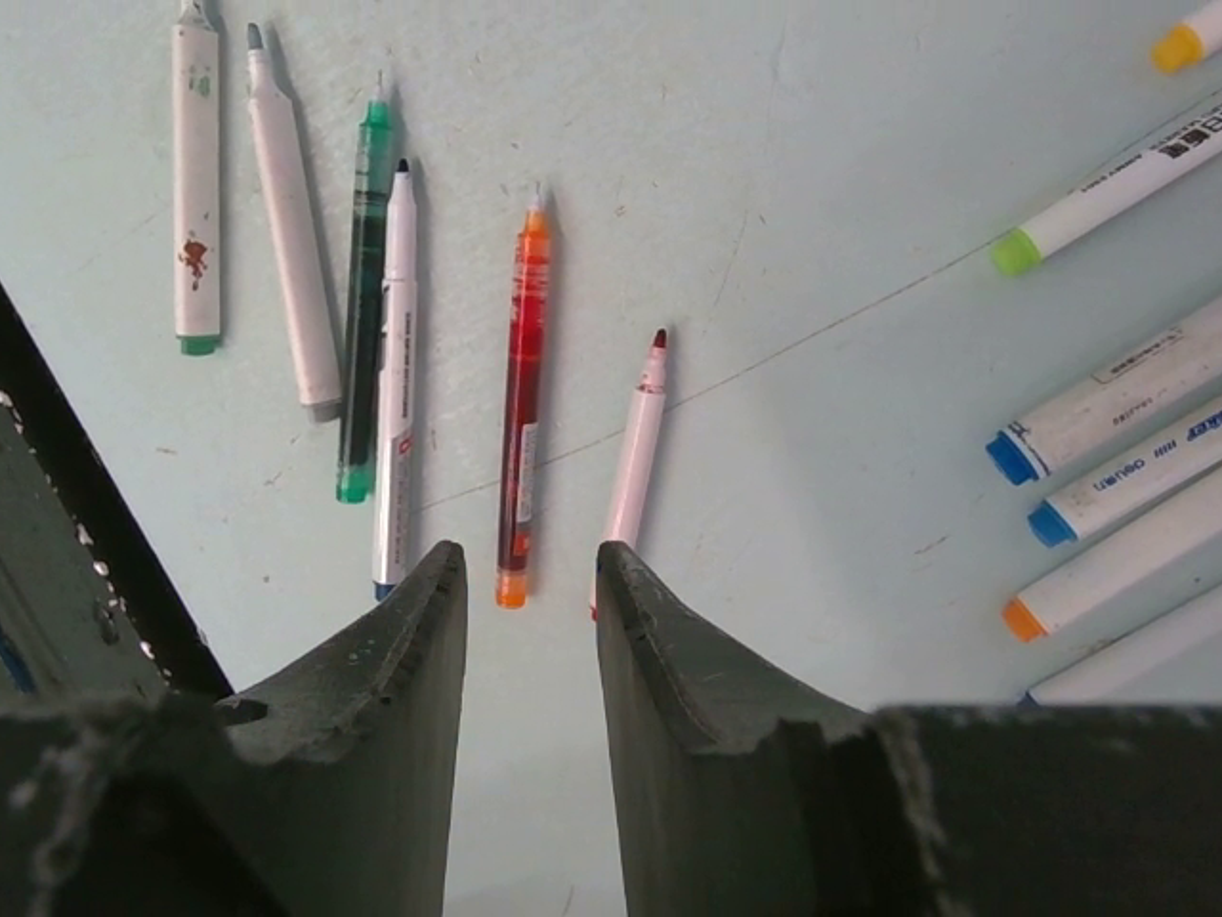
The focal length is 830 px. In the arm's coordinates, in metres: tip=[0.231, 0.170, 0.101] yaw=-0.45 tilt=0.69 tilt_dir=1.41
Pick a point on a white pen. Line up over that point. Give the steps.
White pen: at (392, 478)
Where the gripper would land: (606, 449)
Error right in the image ≈ -0.063 m
Error up in the image ≈ -0.009 m
Image right, in the arm's axes = (cos(yaw), sin(yaw)) = (cos(-0.45), sin(-0.45)) = (0.900, -0.435)
Image up, in the arm's axes = (-sin(yaw), cos(yaw)) = (0.435, 0.900)
Move = error right · image right + error up · image up = -0.063 · (0.900, -0.435) + (-0.009) · (0.435, 0.900) = (-0.061, 0.019) m
New position = tip + move = (0.231, 0.170) + (-0.061, 0.019) = (0.170, 0.189) m
Length of the move = √((-0.061)² + 0.019²) = 0.064 m
Lined up before moving (within 0.02 m)? 0.064 ≥ 0.02, so no
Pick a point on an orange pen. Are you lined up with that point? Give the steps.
Orange pen: at (533, 249)
Where the gripper would land: (606, 449)
Error right in the image ≈ -0.018 m
Error up in the image ≈ 0.057 m
Image right, in the arm's axes = (cos(yaw), sin(yaw)) = (cos(-0.45), sin(-0.45)) = (0.900, -0.435)
Image up, in the arm's axes = (-sin(yaw), cos(yaw)) = (0.435, 0.900)
Move = error right · image right + error up · image up = -0.018 · (0.900, -0.435) + 0.057 · (0.435, 0.900) = (0.009, 0.059) m
New position = tip + move = (0.231, 0.170) + (0.009, 0.059) = (0.240, 0.229) m
Length of the move = √(0.009² + 0.059²) = 0.060 m
Lined up (within 0.02 m)? 0.060 ≥ 0.02, so no
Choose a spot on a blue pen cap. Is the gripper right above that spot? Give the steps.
Blue pen cap: at (1005, 453)
Where the gripper would land: (606, 449)
Error right in the image ≈ 0.103 m
Error up in the image ≈ 0.005 m
Image right, in the arm's axes = (cos(yaw), sin(yaw)) = (cos(-0.45), sin(-0.45)) = (0.900, -0.435)
Image up, in the arm's axes = (-sin(yaw), cos(yaw)) = (0.435, 0.900)
Move = error right · image right + error up · image up = 0.103 · (0.900, -0.435) + 0.005 · (0.435, 0.900) = (0.095, -0.040) m
New position = tip + move = (0.231, 0.170) + (0.095, -0.040) = (0.326, 0.130) m
Length of the move = √(0.095² + (-0.040)²) = 0.103 m
Lined up (within 0.02 m)? 0.103 ≥ 0.02, so no
